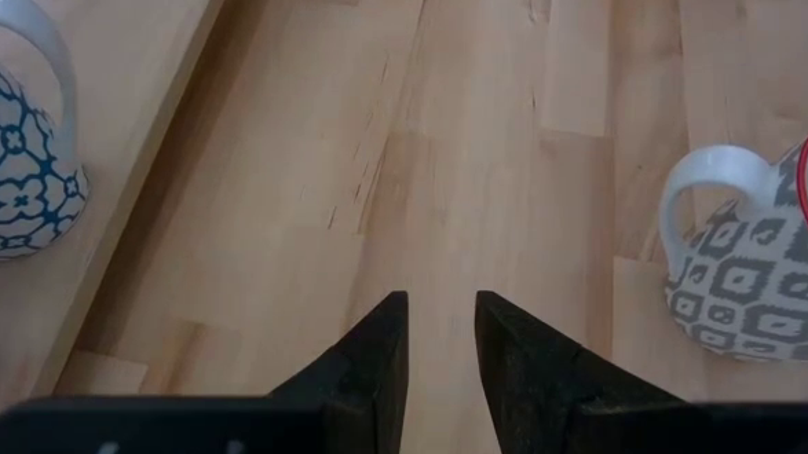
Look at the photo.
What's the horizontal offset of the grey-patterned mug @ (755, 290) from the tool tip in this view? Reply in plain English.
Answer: From here, 12.0 centimetres to the right.
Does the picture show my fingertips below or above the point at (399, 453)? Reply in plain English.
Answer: The fingertips appear above the point at (399, 453) in the picture.
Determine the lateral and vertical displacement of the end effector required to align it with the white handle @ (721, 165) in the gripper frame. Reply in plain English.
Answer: Needs 10.3 centimetres to the right and 2.6 centimetres up to point at the white handle @ (721, 165).
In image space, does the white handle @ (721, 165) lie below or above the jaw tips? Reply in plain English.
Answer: In the shot, the white handle @ (721, 165) is above the jaw tips.
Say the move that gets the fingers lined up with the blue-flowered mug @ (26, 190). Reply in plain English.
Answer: Move the gripper 16.1 centimetres to the left and 1.4 centimetres up.
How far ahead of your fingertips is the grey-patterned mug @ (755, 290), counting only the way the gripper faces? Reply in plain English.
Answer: Approx. 5.3 centimetres.
